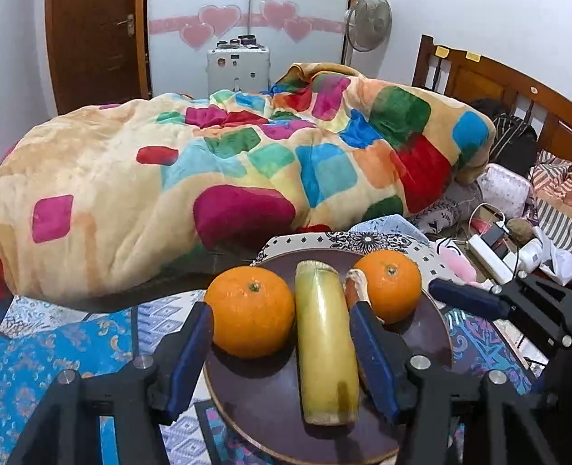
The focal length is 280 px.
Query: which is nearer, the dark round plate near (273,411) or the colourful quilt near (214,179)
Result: Should be the dark round plate.
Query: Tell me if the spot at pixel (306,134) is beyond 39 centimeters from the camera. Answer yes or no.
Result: yes
